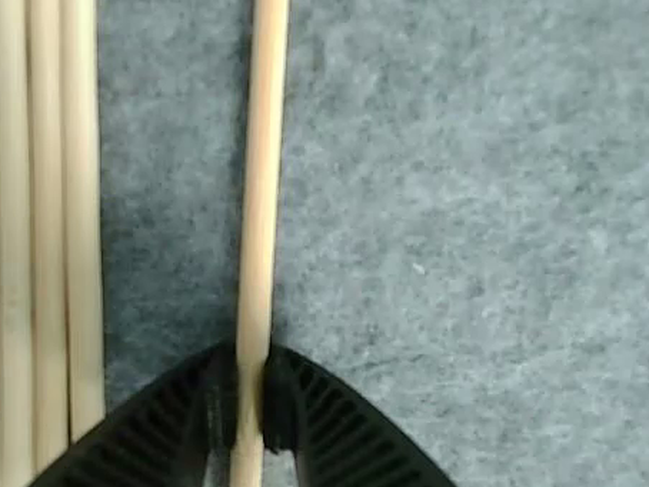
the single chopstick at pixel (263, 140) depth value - 0.134 m.
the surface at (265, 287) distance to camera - 0.139 m.
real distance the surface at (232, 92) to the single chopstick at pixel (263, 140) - 0.015 m.
